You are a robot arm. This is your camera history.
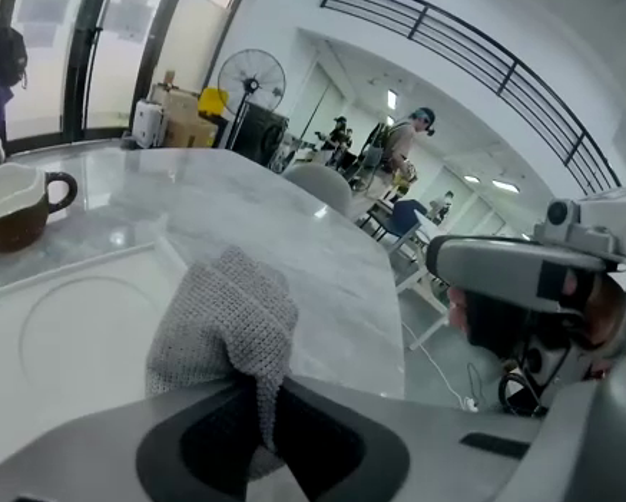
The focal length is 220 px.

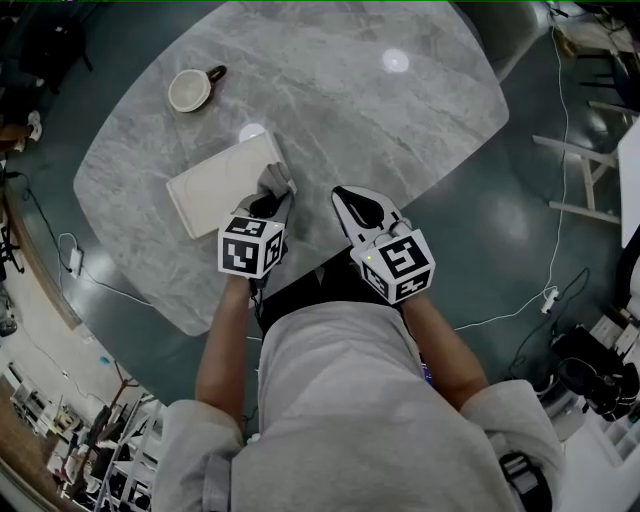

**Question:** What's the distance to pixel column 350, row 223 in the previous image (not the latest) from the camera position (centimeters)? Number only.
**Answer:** 69.1

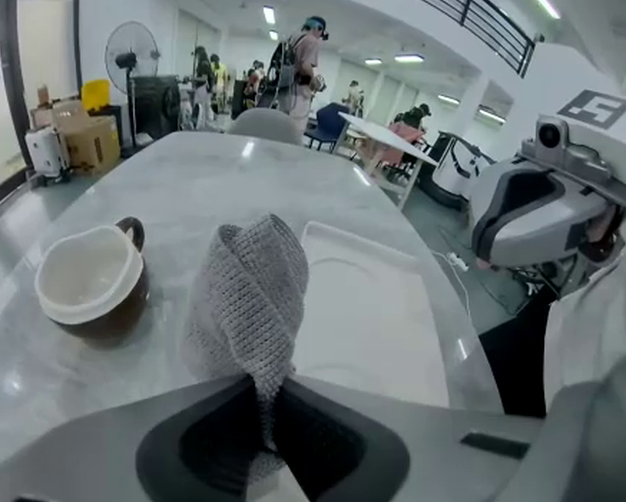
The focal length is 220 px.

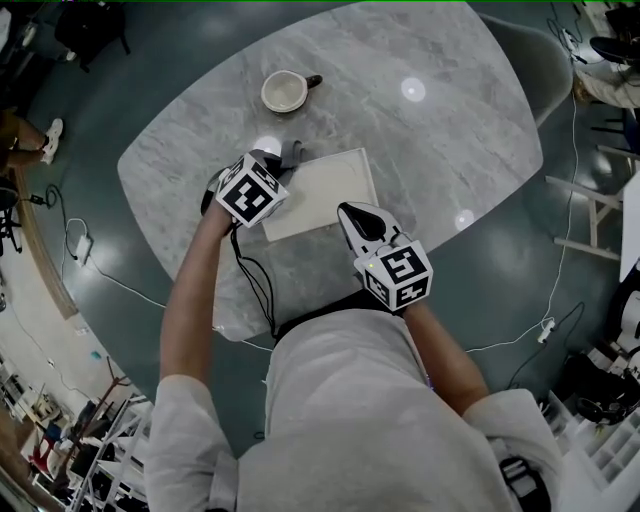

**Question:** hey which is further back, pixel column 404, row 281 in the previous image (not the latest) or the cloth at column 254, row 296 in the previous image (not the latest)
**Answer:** pixel column 404, row 281 in the previous image (not the latest)

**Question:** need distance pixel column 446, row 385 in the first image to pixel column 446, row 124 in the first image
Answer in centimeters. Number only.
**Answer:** 421.6

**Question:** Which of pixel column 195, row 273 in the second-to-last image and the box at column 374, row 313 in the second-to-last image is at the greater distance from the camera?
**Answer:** pixel column 195, row 273 in the second-to-last image

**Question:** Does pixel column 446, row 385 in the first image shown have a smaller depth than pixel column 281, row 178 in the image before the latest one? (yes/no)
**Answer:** No

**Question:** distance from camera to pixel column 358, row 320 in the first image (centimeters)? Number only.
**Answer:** 33.6

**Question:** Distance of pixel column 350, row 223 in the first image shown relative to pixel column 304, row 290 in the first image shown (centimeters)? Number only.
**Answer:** 41.8

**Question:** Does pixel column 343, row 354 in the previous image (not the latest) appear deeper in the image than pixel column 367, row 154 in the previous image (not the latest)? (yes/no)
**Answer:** No

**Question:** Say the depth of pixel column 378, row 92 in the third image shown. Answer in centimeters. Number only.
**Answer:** 465.4

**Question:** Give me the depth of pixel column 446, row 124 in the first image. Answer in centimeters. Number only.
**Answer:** 362.0

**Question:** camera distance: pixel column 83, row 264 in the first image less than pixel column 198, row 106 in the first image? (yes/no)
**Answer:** Yes

